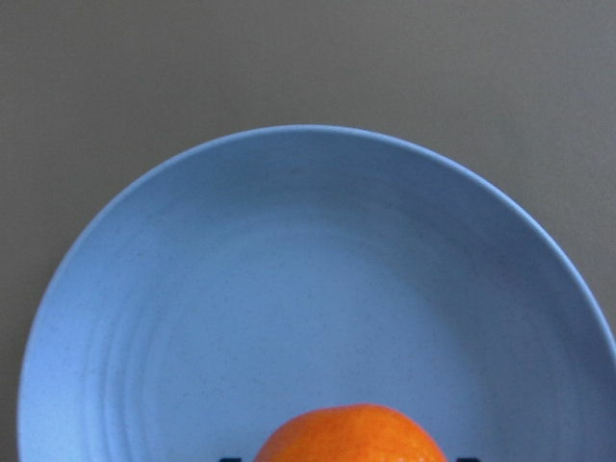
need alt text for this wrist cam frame A round blue dish on a plain grey-brown surface, with a bright orange rounded object at the bottom edge of the view.
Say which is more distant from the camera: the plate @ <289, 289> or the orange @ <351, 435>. plate
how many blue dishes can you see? Just one
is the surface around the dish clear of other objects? Yes, the visible surface around it is bare.
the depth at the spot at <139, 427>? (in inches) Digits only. 7.5
